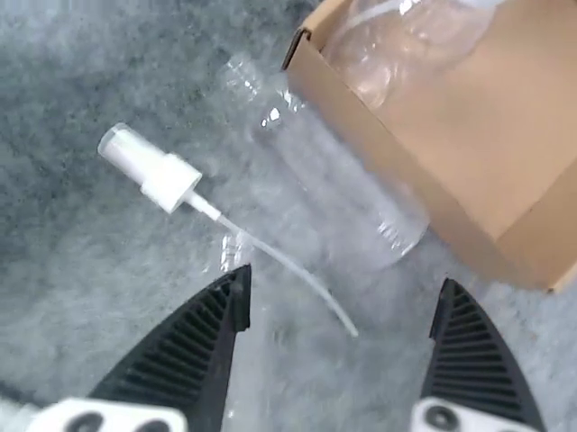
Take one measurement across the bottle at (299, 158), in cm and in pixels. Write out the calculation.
Physical size ≈ 12.3 cm
Opposite edges: (232, 97), (405, 254)
Size in the image = √((405 - 232)² + (254 - 97)²) = 234 px
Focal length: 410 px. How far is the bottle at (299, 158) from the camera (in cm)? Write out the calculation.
Depth = focal length × physical size / size in the image = 410 × 12.3 / 234 = 21.6 cm
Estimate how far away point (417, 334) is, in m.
0.22
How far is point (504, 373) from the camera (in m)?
0.09
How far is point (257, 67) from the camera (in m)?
0.21
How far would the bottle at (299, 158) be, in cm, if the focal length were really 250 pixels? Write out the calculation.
Depth = focal length × physical size / size in the image = 250 × 12.3 / 234 = 13.1 cm
